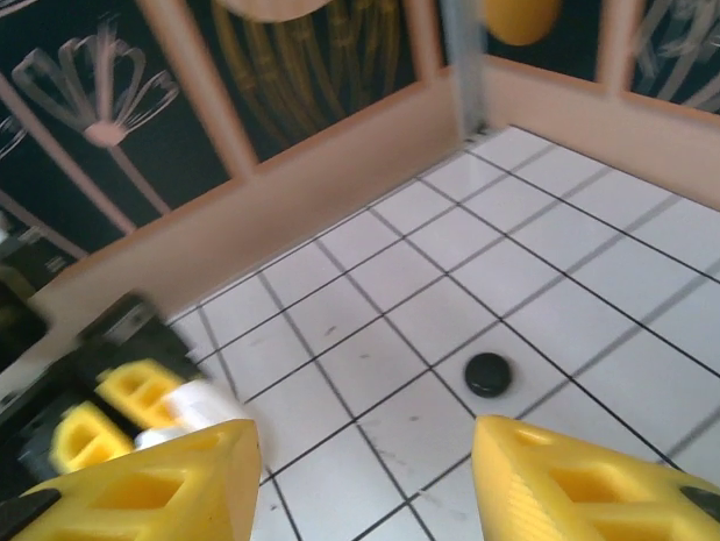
The 3D distance between point (671,190) and the small black earbud at (490,374) comes to 0.376 m.
The photo places the small black earbud at (490,374) at a depth of 0.462 m.
Along the camera's viewing axis, point (18,135) is 0.526 m out.
The distance between the camera and point (152,149) comes out to 0.609 m.
When point (556,282) and point (627,171) are compared by distance to the camera, the closer is point (556,282).
Point (627,171) lies at a distance from point (152,149) of about 0.655 m.
Measured in 3D, the distance from point (612,434) to point (556,282) is 0.188 m.
